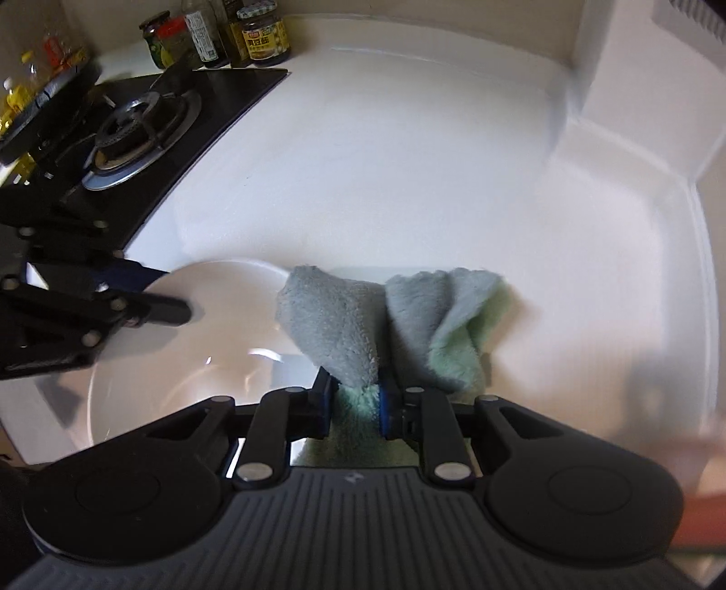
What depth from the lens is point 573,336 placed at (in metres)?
0.21

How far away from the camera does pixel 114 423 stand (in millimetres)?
149

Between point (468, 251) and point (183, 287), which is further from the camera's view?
point (468, 251)

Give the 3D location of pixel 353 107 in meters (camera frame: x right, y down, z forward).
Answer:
(0.001, -0.213, 0.343)

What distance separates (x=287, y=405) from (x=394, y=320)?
0.07 meters

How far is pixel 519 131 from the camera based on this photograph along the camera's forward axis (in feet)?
1.01

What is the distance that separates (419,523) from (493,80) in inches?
19.05

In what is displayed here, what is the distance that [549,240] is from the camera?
0.25 metres

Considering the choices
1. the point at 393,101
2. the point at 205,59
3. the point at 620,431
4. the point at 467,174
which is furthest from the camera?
the point at 205,59

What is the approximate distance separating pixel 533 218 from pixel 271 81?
14.72 inches

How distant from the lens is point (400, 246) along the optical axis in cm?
25.9

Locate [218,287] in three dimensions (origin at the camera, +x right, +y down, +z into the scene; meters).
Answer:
(-0.082, -0.004, 0.195)

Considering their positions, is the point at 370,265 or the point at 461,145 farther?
the point at 461,145

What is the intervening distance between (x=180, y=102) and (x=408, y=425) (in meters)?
0.48

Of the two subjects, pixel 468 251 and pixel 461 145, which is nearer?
pixel 468 251

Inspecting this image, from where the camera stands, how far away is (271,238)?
0.898 feet

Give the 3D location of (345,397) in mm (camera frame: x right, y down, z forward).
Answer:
(-3, 36, 114)

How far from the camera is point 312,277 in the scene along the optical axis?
0.14 metres

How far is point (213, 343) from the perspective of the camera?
0.21 m

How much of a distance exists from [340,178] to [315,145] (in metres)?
0.06

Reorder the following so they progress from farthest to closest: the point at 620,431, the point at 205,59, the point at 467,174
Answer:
1. the point at 205,59
2. the point at 467,174
3. the point at 620,431

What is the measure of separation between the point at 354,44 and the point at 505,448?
54.1 centimetres

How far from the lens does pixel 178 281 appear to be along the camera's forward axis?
0.19 m
